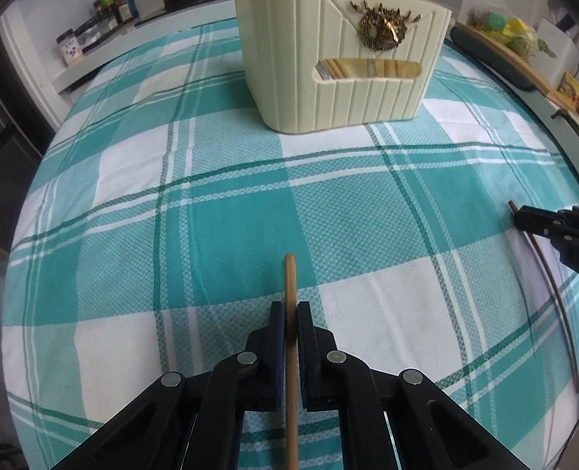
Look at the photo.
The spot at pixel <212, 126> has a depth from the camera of 0.198 meters.
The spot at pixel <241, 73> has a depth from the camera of 0.247 meters.
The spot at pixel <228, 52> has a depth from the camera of 0.286 meters.
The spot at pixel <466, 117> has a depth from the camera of 0.215 meters.
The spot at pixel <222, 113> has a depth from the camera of 0.206 meters.
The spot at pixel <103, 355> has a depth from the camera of 0.113 meters.
